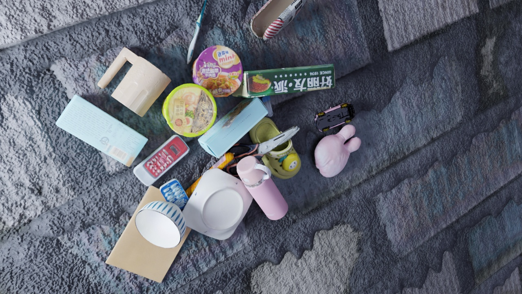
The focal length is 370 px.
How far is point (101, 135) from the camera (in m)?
0.781
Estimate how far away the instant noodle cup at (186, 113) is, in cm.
83.6
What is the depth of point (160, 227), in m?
0.830
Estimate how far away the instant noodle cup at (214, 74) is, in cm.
86.2
